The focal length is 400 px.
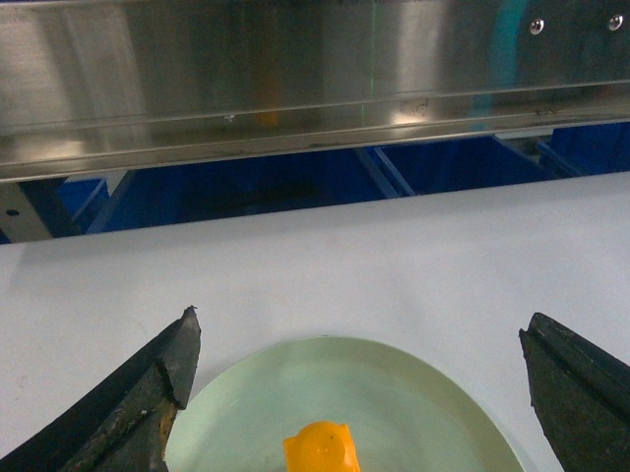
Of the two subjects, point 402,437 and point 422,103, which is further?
point 422,103

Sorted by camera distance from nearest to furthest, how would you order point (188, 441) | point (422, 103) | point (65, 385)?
point (188, 441) < point (65, 385) < point (422, 103)

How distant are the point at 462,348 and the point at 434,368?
42 millimetres

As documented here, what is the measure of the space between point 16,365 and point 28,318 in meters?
0.039

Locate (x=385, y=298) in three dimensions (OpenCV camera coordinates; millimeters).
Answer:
(44, 38, 287)

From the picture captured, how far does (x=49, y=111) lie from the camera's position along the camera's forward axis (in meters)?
0.239

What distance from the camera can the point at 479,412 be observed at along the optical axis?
8.13 inches

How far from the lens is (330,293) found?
0.953ft

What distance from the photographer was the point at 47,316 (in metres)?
0.281

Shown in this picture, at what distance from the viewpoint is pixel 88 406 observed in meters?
0.070

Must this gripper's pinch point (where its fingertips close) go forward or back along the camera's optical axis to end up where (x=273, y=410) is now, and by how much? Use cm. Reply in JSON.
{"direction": "forward", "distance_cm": 12.2}

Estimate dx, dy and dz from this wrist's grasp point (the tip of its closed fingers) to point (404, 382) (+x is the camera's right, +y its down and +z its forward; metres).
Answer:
(0.037, 0.057, 0.130)

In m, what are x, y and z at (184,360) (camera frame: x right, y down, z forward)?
(-0.033, 0.027, 0.093)

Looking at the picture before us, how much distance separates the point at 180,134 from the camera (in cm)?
26.3

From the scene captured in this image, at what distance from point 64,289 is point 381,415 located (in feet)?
0.818

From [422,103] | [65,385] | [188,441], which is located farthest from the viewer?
[422,103]

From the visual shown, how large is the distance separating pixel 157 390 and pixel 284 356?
15.9cm

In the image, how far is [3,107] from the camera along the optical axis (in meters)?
0.234

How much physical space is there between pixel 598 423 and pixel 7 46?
0.300m

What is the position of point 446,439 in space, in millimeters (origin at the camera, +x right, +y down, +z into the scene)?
(65, 103, 210)

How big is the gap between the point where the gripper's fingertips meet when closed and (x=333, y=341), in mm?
145

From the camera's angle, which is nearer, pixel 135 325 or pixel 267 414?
pixel 267 414

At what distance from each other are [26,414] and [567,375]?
279 mm

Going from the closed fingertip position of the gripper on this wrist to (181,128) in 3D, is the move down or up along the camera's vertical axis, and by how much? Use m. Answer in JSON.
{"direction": "up", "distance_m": 0.100}

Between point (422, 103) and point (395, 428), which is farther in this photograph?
point (422, 103)

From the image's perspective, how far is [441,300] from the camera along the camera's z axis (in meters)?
0.286

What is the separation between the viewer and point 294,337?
263 millimetres
